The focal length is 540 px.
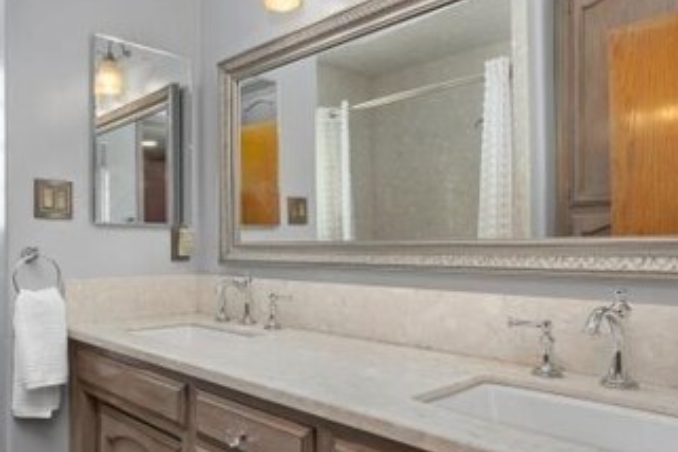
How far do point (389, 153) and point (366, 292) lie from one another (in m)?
0.42

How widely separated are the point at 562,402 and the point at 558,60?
2.48 feet

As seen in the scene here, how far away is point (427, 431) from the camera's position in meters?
0.85

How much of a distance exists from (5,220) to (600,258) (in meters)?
1.67

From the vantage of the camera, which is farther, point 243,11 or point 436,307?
point 243,11

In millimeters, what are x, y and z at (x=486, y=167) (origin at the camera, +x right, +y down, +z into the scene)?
(355, -142, 1472)

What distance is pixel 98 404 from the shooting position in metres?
1.66

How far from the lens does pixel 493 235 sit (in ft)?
4.75

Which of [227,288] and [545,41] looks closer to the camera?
[545,41]

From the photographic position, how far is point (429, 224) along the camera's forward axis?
158 cm

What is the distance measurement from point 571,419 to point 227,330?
111 centimetres

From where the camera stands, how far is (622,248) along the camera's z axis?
4.13 ft

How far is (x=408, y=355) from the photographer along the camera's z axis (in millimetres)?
1456

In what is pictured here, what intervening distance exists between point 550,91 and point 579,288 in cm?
45

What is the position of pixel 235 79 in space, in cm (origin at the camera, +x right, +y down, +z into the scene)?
(-42, -57, 210)

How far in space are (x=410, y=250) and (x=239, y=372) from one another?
652 mm

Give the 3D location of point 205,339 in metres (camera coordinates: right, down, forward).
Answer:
(-0.47, 0.39, 1.81)

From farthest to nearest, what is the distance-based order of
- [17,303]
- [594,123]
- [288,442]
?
[17,303] > [594,123] > [288,442]

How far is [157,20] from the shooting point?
2.11 m

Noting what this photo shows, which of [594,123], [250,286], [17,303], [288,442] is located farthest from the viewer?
[250,286]

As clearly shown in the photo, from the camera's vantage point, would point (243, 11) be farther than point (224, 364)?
Yes

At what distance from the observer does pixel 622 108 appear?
4.18 ft

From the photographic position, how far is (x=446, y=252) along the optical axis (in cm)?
153
